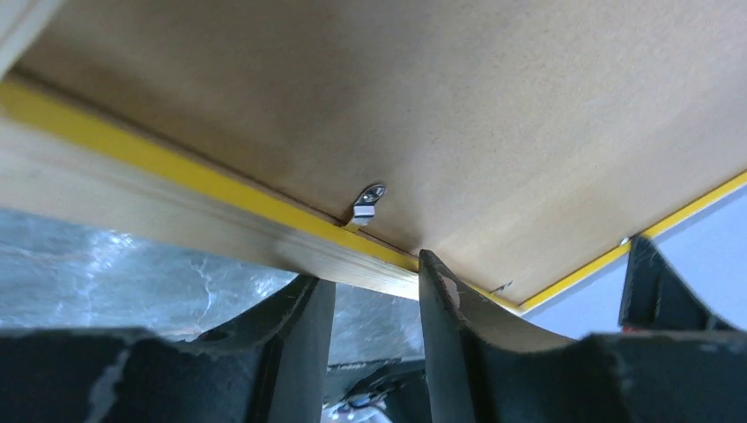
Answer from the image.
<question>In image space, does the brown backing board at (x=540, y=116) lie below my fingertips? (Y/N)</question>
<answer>N.</answer>
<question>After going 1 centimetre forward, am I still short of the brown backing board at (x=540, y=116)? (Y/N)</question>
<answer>Y</answer>
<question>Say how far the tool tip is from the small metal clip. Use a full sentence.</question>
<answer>The distance from the fingertips to the small metal clip is 3.4 centimetres.</answer>
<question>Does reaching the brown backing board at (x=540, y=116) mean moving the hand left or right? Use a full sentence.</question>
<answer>To bring the tool in line with the brown backing board at (x=540, y=116), nudge it right.</answer>
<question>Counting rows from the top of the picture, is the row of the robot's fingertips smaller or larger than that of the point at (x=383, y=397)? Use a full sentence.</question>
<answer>The row number is smaller for the robot's fingertips.</answer>
